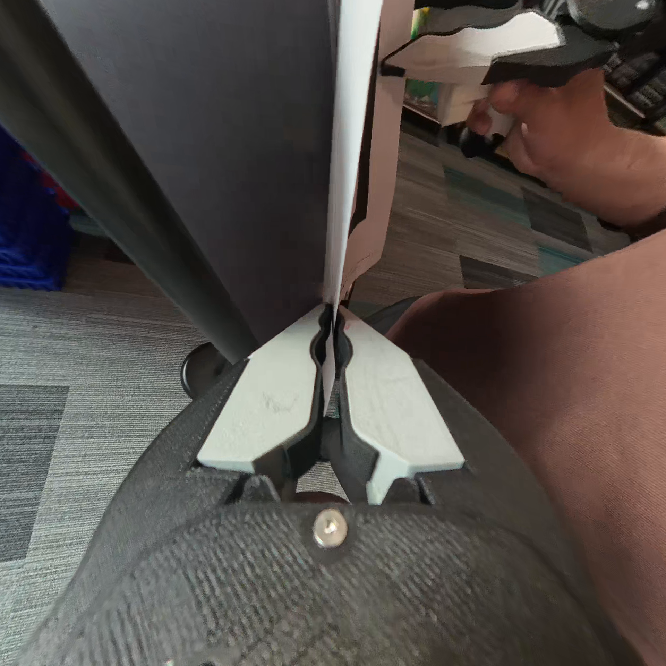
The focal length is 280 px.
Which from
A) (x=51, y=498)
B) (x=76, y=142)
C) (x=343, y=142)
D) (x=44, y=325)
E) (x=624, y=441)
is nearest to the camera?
(x=76, y=142)

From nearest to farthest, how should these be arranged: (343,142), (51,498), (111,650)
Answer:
(111,650) < (343,142) < (51,498)

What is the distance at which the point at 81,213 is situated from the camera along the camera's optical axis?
1035 millimetres

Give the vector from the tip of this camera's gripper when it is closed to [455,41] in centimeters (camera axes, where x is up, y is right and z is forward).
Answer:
(15.9, 7.3, 1.5)

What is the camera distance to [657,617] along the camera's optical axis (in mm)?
138

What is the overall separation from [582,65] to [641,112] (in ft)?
10.35

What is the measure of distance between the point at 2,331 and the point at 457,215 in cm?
235.2

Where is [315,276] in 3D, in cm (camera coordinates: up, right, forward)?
(3.7, -1.1, 18.4)

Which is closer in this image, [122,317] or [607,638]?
[607,638]

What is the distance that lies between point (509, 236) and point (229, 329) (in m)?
2.60

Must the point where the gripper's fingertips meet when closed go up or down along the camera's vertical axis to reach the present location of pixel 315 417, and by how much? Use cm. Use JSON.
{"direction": "down", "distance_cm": 3.8}

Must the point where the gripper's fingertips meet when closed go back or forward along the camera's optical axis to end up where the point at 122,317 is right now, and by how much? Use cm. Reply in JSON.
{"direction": "forward", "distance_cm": 84.7}

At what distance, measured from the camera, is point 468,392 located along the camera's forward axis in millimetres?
262

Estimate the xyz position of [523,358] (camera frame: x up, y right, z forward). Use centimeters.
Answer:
(-2.1, 15.8, 23.2)

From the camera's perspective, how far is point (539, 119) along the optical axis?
221mm

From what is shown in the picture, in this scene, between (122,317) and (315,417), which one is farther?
(122,317)

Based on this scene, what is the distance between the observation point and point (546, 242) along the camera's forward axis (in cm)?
238.1

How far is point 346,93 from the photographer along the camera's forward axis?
0.303 feet

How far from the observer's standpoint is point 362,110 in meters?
0.09

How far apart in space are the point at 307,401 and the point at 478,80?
0.23m

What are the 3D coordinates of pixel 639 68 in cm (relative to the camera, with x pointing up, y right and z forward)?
(174.2, 201.6, 184.0)

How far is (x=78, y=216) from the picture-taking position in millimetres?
1028

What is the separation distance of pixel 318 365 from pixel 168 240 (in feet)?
0.20

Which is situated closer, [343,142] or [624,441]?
[343,142]

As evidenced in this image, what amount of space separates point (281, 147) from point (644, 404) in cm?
23.7

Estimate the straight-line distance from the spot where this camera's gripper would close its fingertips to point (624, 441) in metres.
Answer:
0.19

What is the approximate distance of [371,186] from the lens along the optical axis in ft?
0.77
